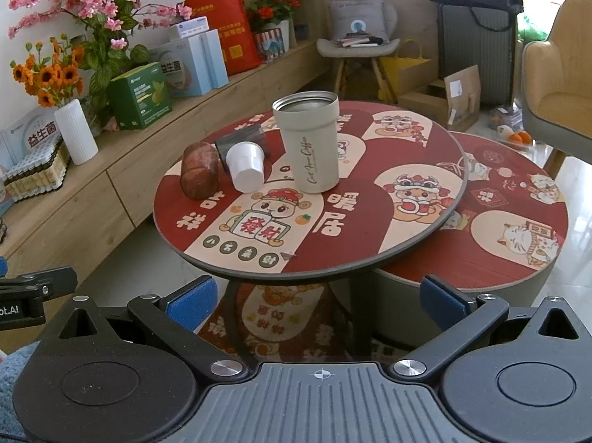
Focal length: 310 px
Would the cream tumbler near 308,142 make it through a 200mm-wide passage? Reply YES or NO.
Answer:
YES
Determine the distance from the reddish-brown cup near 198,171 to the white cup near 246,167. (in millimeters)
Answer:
82mm
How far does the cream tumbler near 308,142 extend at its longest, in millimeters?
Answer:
154mm
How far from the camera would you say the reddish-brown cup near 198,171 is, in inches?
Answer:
18.5in
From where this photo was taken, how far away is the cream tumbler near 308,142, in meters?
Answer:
0.410m
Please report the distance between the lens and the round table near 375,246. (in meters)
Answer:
0.365m
